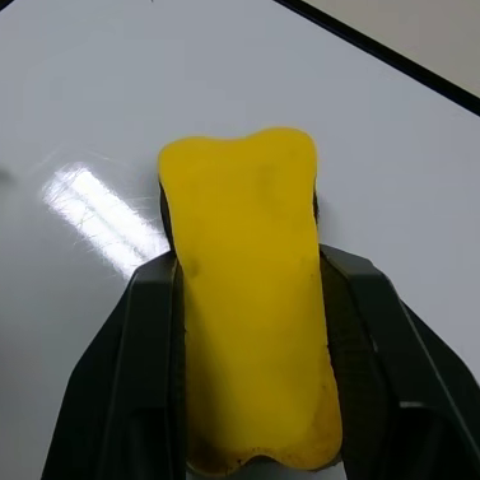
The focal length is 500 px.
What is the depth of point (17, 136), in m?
0.13
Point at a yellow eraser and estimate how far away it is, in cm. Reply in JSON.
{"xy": [260, 378], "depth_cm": 8.9}
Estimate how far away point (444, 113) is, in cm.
12.5
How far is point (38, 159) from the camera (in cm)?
13.1
